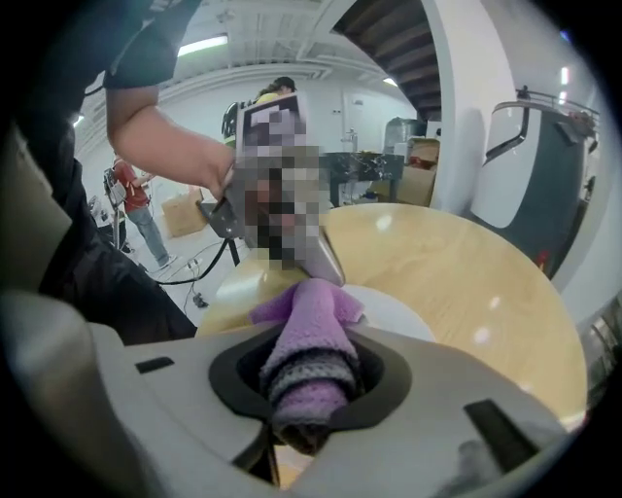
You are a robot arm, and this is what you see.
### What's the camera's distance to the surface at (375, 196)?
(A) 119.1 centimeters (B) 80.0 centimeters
A

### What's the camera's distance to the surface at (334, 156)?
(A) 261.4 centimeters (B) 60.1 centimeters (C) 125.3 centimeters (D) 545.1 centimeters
B

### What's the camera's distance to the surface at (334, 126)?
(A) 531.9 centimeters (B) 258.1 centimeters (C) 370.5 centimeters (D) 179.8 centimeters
B

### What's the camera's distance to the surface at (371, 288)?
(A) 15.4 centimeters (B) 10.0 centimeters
A

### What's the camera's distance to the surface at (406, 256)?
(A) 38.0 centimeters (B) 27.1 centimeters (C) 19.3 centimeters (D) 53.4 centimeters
C

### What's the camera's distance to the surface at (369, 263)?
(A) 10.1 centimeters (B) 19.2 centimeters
B

